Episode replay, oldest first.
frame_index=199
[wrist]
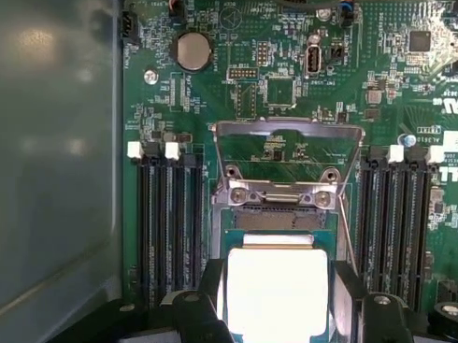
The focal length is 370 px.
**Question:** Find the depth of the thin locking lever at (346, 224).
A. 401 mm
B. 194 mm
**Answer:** B

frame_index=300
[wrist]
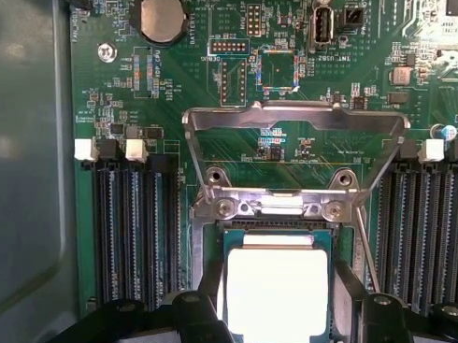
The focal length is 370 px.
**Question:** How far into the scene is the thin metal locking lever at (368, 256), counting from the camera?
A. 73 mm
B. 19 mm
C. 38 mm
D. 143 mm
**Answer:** D

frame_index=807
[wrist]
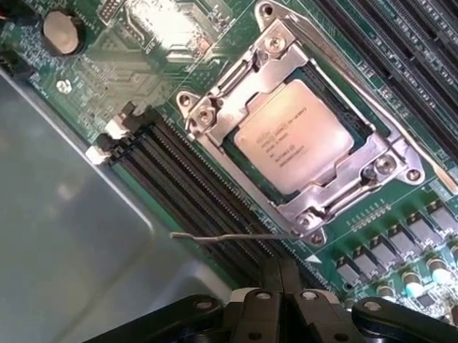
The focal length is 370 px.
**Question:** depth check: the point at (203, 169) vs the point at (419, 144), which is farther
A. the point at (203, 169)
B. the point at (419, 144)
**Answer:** A

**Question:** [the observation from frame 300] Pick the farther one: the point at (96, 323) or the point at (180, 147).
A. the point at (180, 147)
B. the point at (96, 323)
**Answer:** A

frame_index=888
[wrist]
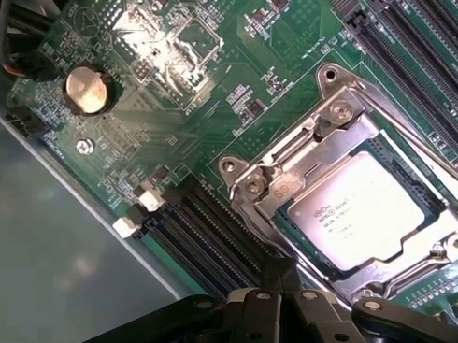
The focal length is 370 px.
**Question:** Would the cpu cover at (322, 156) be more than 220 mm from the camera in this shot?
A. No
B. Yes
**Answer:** A

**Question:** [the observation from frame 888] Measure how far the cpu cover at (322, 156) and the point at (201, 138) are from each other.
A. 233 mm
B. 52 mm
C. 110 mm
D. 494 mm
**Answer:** B

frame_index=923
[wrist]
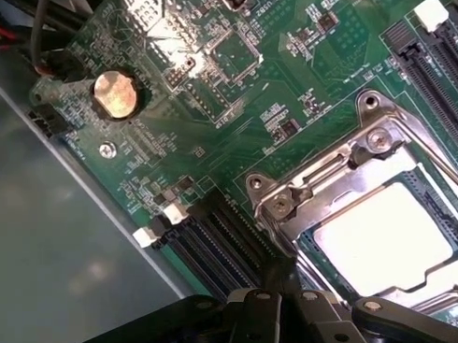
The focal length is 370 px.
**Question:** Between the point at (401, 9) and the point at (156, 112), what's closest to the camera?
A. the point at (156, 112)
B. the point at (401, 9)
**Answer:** B

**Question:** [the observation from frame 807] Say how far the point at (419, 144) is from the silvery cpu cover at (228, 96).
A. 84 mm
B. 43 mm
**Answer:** A

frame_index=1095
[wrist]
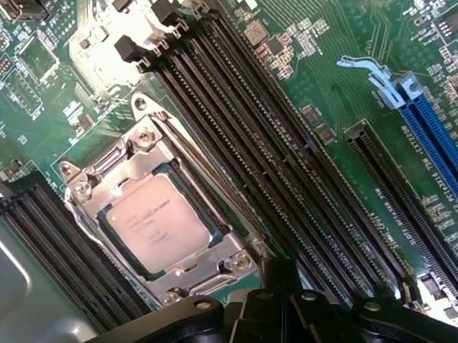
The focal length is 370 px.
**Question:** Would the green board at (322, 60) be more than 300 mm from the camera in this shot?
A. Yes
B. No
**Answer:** B

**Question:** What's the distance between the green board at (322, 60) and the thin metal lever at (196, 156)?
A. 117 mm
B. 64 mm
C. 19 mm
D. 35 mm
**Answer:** B

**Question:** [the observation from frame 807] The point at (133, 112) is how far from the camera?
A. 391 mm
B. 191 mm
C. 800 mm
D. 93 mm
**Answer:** B

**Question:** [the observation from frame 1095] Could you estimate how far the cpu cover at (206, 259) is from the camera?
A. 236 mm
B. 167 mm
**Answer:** B

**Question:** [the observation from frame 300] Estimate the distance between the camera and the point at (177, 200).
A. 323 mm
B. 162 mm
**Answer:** B

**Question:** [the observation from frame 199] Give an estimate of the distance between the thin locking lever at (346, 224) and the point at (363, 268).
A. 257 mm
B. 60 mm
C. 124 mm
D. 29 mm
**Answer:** D

